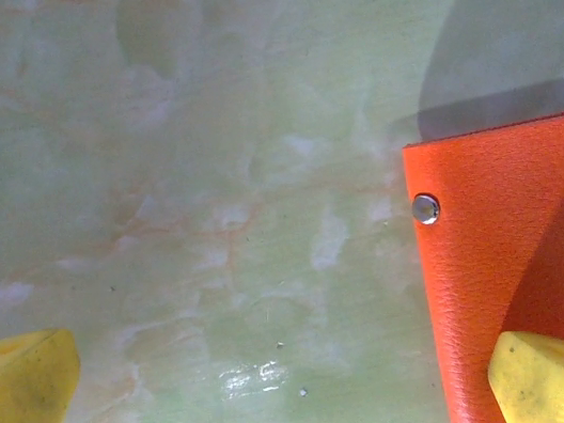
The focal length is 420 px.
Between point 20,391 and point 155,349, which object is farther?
point 155,349

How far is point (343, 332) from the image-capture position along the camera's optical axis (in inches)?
4.16

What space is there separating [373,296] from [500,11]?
7.3 centimetres

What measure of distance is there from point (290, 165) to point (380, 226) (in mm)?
27

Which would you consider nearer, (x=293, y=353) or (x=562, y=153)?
(x=562, y=153)

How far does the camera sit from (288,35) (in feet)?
0.314

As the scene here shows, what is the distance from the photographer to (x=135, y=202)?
0.102m

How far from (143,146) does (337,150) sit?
46mm

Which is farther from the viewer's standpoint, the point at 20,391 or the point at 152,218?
the point at 152,218

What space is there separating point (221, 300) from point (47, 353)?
0.039m

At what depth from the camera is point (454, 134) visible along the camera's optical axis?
3.87 inches

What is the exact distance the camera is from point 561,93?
96 millimetres

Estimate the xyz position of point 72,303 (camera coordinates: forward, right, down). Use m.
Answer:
(0.106, -0.053, 0.023)

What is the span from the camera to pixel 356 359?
107 mm

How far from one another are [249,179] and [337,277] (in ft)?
0.105

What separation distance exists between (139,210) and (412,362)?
78mm

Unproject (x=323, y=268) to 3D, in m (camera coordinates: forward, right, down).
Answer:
(0.103, 0.010, 0.014)

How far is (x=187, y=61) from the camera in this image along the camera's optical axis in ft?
0.318

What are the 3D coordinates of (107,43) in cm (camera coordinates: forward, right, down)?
(9.7, -4.1, -4.0)

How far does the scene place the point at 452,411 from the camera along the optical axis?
0.322 feet

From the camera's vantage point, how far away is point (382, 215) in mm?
101
